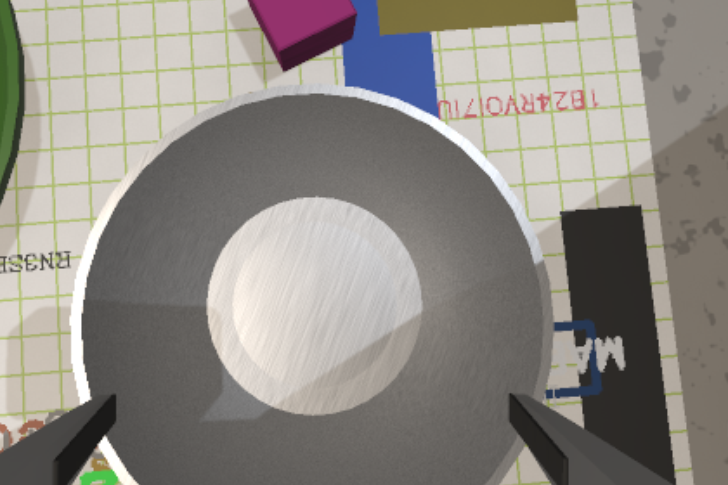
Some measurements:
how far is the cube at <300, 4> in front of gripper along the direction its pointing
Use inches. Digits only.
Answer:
1.7
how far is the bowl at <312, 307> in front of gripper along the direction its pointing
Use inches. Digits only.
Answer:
2.2
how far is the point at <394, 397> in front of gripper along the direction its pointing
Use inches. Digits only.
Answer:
2.0
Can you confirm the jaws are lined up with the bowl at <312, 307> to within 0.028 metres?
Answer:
yep
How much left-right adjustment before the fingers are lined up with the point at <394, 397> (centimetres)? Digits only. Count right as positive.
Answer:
2.7
